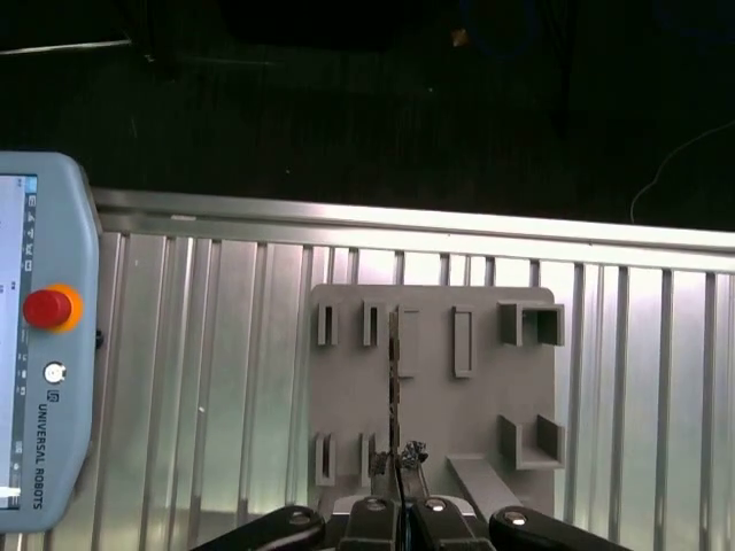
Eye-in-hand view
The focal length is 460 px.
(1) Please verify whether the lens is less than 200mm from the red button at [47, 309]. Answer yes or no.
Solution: No
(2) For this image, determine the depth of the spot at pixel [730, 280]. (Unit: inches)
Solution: About 15.8in
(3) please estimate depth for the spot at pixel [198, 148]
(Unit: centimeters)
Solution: About 117.9cm
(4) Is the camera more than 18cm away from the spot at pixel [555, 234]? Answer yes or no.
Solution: Yes
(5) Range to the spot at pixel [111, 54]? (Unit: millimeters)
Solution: About 1182mm
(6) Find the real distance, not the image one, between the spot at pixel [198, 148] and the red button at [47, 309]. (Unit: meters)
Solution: About 0.950m
